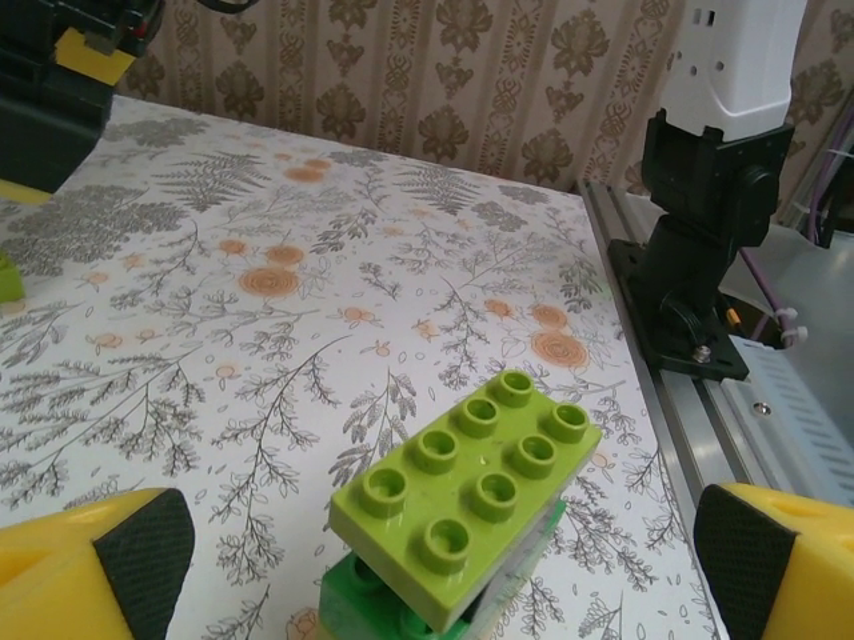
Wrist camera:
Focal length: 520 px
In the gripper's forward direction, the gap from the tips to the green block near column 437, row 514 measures 0.6 centimeters.
